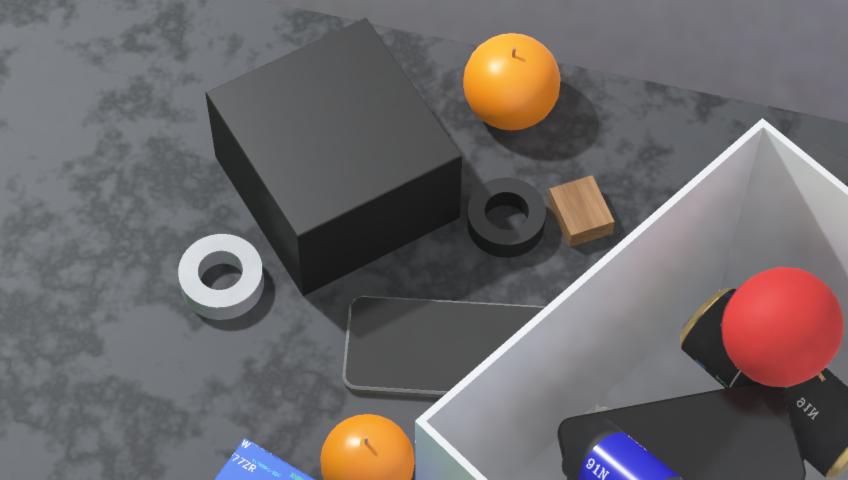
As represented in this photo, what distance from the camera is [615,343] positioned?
4.508 ft

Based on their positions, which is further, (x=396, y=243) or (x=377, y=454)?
(x=396, y=243)

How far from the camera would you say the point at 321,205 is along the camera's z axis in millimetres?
1419

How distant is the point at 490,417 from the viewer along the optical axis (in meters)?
1.279

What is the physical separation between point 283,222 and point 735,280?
31.8cm

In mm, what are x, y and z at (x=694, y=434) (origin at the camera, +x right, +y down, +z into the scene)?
(169, 121, 1294)

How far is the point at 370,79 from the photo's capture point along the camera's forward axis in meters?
1.471

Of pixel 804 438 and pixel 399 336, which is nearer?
pixel 804 438

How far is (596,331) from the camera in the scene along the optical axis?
1.324 meters

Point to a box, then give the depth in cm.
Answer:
(335, 155), 143.9 cm

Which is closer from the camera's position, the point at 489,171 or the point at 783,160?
the point at 783,160

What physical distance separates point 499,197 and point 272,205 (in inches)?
6.97

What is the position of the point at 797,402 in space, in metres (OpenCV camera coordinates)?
(0.236, 0.102, 1.309)

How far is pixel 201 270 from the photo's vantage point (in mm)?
1484

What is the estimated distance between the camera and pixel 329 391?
144.5 cm

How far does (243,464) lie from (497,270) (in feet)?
1.102

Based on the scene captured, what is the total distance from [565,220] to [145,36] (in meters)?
0.361

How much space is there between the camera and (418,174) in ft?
4.696
